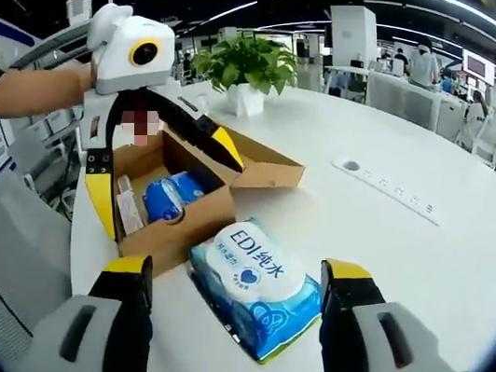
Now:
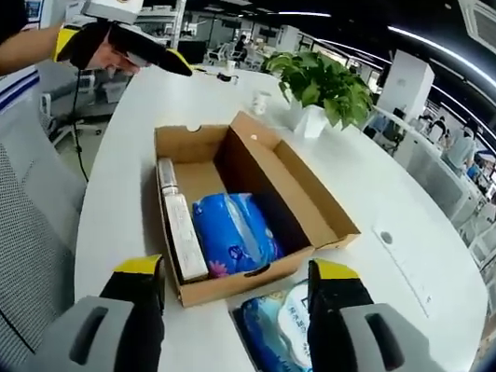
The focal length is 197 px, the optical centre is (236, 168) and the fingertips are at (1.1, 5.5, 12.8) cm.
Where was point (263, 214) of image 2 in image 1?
[196, 182]
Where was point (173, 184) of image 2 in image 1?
[129, 190]
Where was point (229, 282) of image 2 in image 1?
[156, 232]
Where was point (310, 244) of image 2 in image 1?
[223, 184]
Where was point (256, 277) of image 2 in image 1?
[183, 226]
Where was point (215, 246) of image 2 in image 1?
[156, 216]
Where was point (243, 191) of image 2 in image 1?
[180, 172]
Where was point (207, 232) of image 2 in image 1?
[150, 209]
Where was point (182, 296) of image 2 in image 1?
[121, 248]
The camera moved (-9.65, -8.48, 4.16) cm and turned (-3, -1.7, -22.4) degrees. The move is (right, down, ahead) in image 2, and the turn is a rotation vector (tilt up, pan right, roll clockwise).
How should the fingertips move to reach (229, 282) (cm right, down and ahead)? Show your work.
Match in image 1: (156, 232)
Lens distortion: too large to triangulate
Depth: about 16.4 cm
Right of the camera: about -0.6 cm
Down from the camera: about 10.7 cm
Offset = (right, down, depth) - fingertips = (-0.6, 10.7, 16.4) - (1.1, 5.5, 12.8) = (-1.7, 5.2, 3.6) cm
Between the fingers? no
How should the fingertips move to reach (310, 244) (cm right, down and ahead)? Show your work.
Match in image 1: (223, 184)
Lens distortion: too large to triangulate
Depth: about 20.6 cm
Right of the camera: about 8.6 cm
Down from the camera: about 8.9 cm
Offset = (right, down, depth) - fingertips = (8.6, 8.9, 20.6) - (1.1, 5.5, 12.8) = (7.5, 3.4, 7.8) cm
Between the fingers? no
